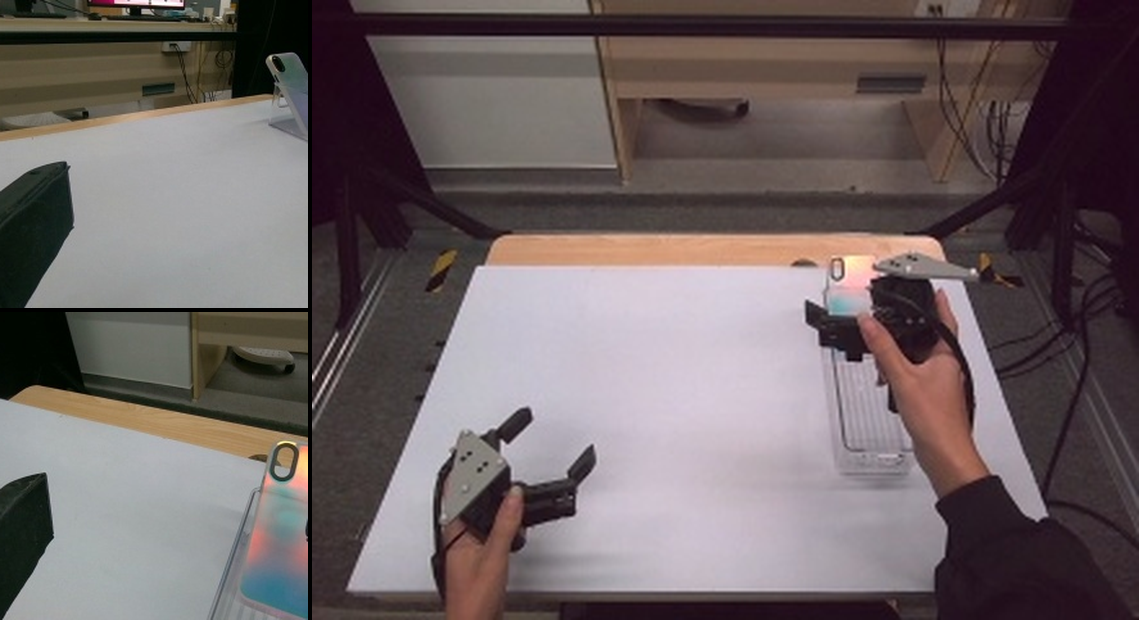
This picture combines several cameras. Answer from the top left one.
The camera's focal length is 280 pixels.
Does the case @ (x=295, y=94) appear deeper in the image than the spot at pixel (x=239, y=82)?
No.
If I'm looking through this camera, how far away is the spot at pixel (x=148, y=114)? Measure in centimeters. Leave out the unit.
56.5
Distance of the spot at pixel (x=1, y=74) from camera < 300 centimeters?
Yes.
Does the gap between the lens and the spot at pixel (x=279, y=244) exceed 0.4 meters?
No.
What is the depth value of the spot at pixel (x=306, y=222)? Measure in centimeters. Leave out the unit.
24.5
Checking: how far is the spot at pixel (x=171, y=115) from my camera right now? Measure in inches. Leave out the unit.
20.0
